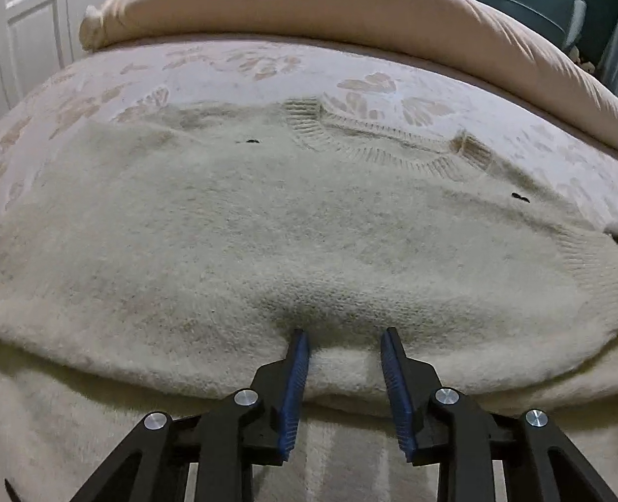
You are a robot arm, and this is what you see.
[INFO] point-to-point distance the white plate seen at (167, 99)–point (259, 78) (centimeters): not found
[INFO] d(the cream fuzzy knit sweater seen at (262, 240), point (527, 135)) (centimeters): 45.7
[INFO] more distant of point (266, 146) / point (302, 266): point (266, 146)
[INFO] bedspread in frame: yes
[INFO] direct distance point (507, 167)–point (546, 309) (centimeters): 13.6
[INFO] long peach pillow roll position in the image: (351, 9)
